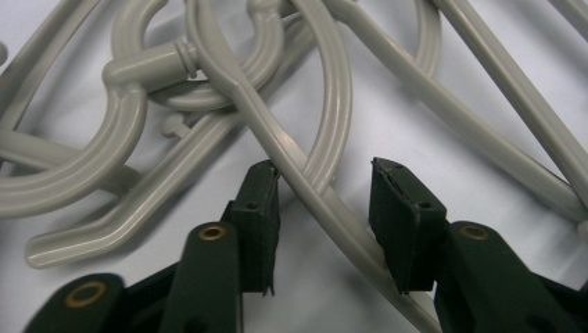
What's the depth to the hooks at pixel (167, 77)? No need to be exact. Maybe 4in.
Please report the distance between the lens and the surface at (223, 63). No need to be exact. It's roughly 4in from the lens.
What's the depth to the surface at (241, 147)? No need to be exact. Looks like 4in.
